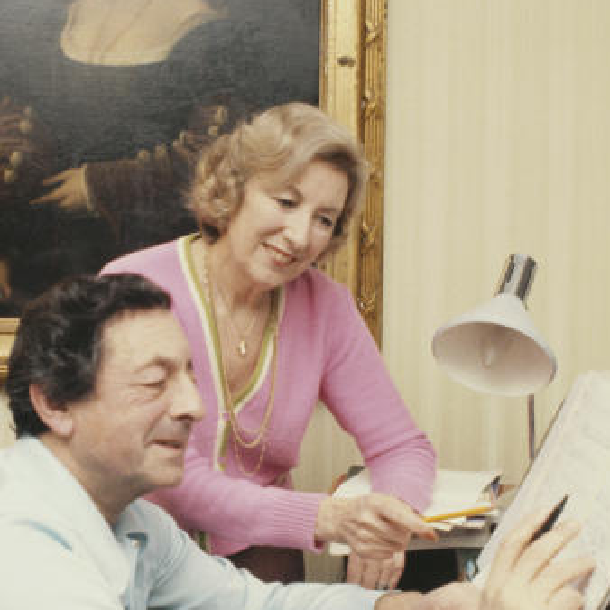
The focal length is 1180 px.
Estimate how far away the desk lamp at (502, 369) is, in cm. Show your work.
Edges: (431, 342), (536, 448)
Real size ≈ 25.7 cm
Apparent size = √((536 - 431)² + (448 - 342)²) = 149 px
Distance = focal length × real size / apparent size = 1180 × 25.7 / 149 = 203.5 cm
